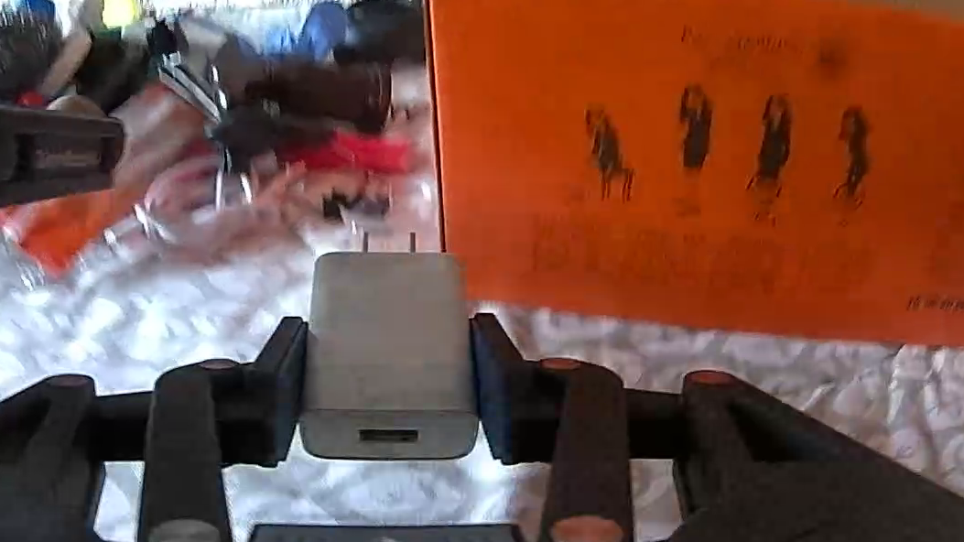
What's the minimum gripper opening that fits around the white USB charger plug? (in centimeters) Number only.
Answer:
2.8
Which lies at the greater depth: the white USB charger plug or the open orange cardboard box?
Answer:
open orange cardboard box
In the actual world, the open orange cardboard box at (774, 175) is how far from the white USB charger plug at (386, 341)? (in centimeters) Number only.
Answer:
10.2
